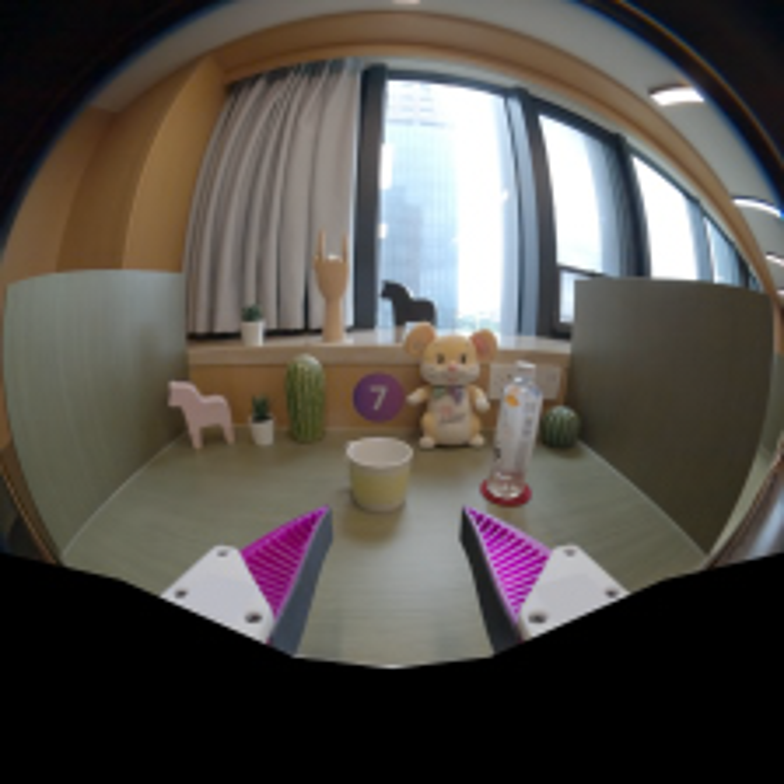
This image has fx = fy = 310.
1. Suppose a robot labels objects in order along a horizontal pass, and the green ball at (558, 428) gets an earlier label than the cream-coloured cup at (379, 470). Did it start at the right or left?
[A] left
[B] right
B
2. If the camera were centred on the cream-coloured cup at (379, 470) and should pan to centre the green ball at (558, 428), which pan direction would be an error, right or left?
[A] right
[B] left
B
